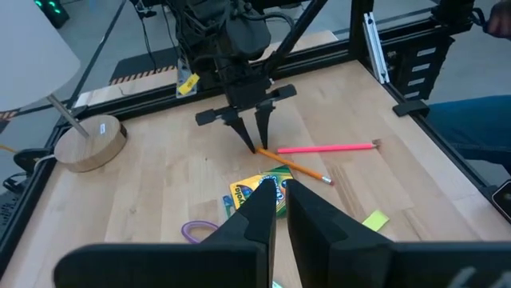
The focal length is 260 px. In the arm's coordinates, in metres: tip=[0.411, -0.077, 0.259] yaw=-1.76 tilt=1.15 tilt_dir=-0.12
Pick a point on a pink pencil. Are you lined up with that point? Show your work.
Pink pencil: pixel (371, 145)
Where the gripper would land if lowered straight down: below the picture
Offset right in the picture ≈ 0.145 m
Offset up in the picture ≈ 0.251 m
Picture right, in the arm's axes = (cos(yaw), sin(yaw)) = (cos(-1.76), sin(-1.76)) = (-0.188, -0.982)
Picture up, in the arm's axes = (-sin(yaw), cos(yaw)) = (0.982, -0.188)
Move = offset right * picture right + offset up * picture up = 0.145 * (-0.188, -0.982) + 0.251 * (0.982, -0.188) = (0.219, -0.190) m
New position = tip + move = (0.411, -0.077) + (0.219, -0.190) = (0.630, -0.267) m
Distance to move = sqrt(0.219^2 + (-0.190)^2) = 0.290 m
Lined up (within 0.02 m)? 0.290 >= 0.02, so no
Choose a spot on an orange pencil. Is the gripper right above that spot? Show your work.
Orange pencil: pixel (265, 152)
Where the gripper would land if lowered straight down: below the picture
Offset right in the picture ≈ -0.038 m
Offset up in the picture ≈ 0.263 m
Picture right, in the arm's axes = (cos(yaw), sin(yaw)) = (cos(-1.76), sin(-1.76)) = (-0.188, -0.982)
Picture up, in the arm's axes = (-sin(yaw), cos(yaw)) = (0.982, -0.188)
Move = offset right * picture right + offset up * picture up = -0.038 * (-0.188, -0.982) + 0.263 * (0.982, -0.188) = (0.265, -0.012) m
New position = tip + move = (0.411, -0.077) + (0.265, -0.012) = (0.676, -0.089) m
Distance to move = sqrt(0.265^2 + (-0.012)^2) = 0.265 m
Lined up (within 0.02 m)? 0.265 >= 0.02, so no
